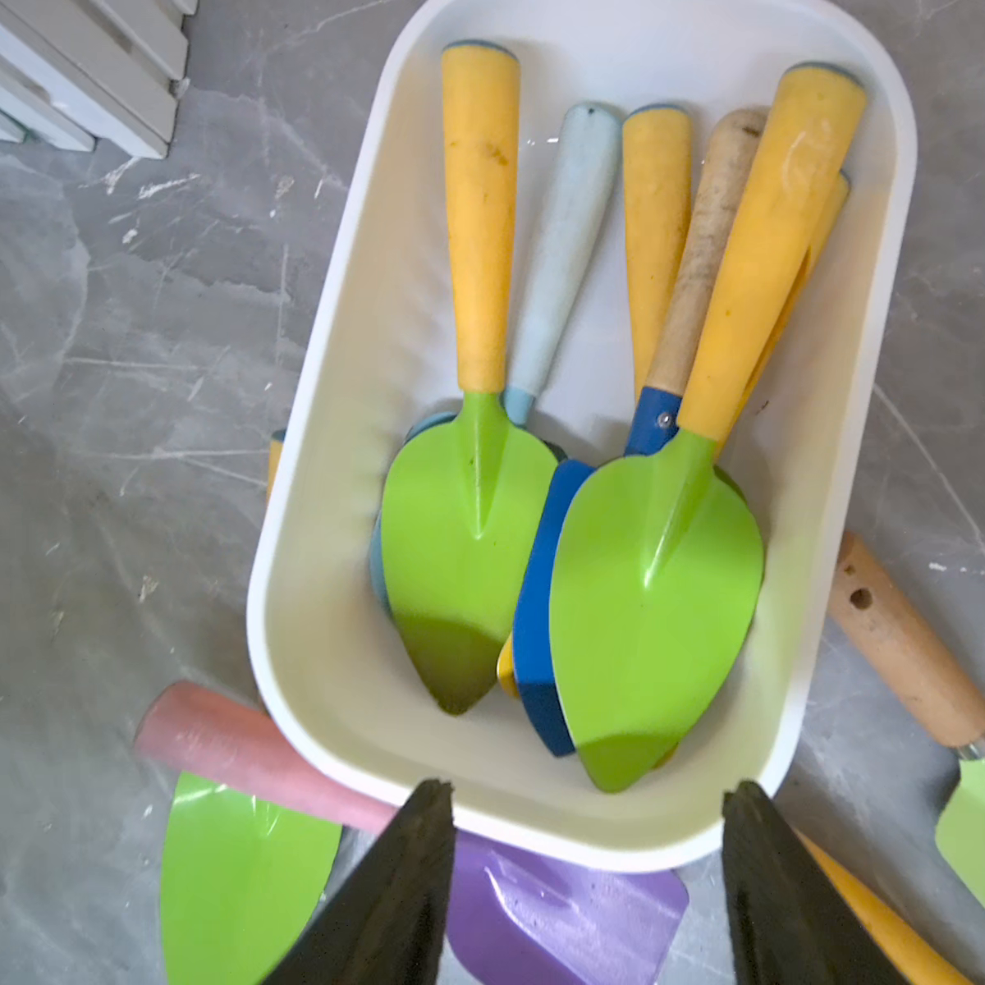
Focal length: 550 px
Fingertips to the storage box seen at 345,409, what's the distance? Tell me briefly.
Roughly 144 millimeters.
